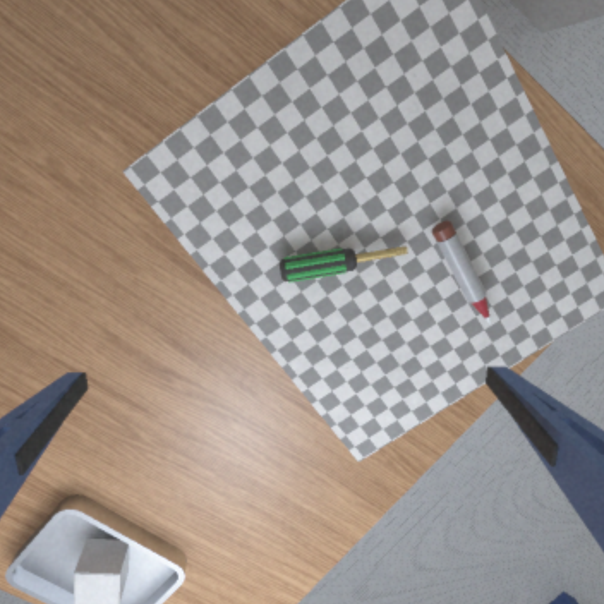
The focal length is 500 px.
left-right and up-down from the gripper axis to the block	left by 17.1 centimeters, down by 32.9 centimeters
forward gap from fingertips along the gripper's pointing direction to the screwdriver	27.4 centimeters
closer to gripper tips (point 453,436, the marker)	the marker
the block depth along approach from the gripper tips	24.5 centimeters
